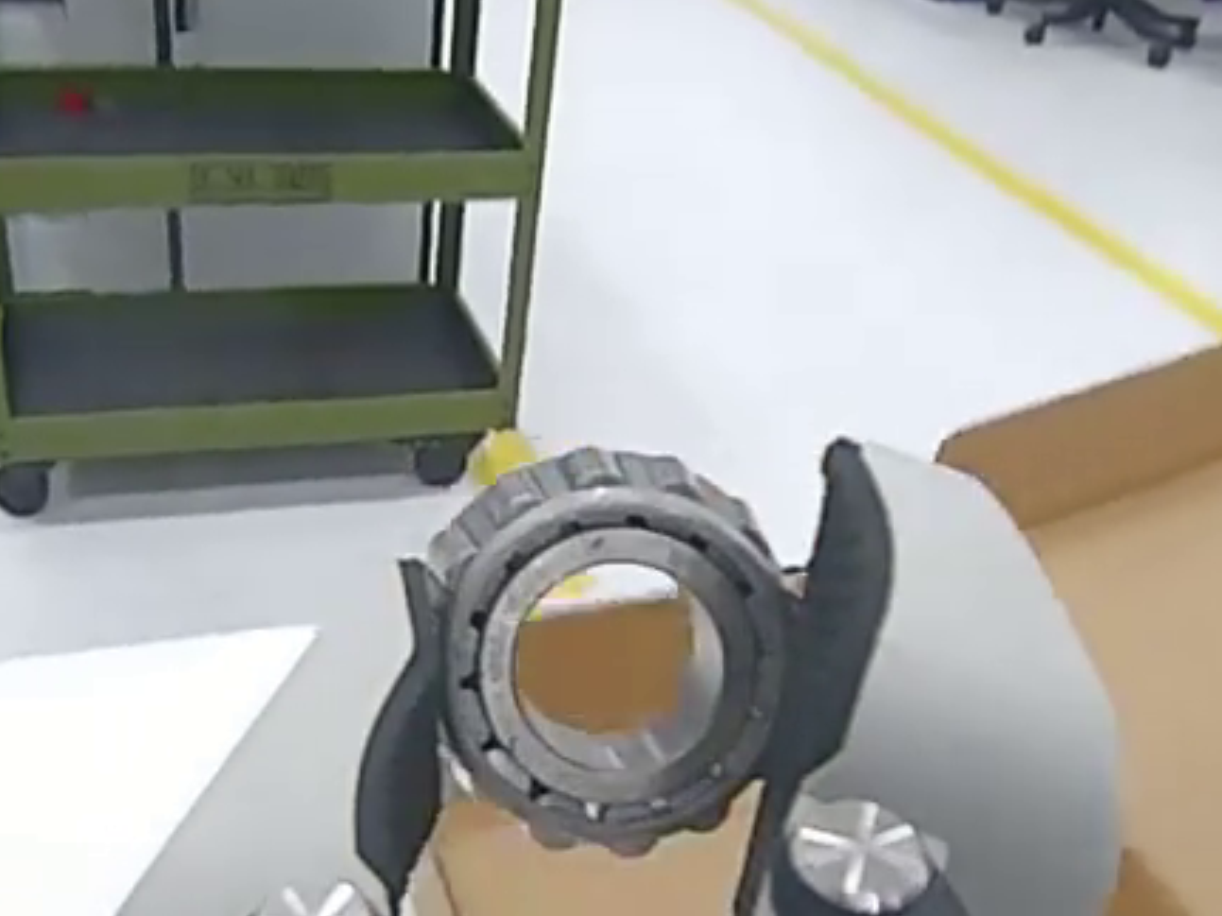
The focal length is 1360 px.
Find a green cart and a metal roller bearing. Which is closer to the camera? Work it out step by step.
Green cart: at (177, 367), depth ≈ 169.1 cm
Metal roller bearing: at (579, 511), depth ≈ 12.4 cm
Compare the depths: 12.4 < 169.1
Answer: metal roller bearing
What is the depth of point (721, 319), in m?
2.149
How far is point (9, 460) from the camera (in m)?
1.578
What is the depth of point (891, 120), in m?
3.018
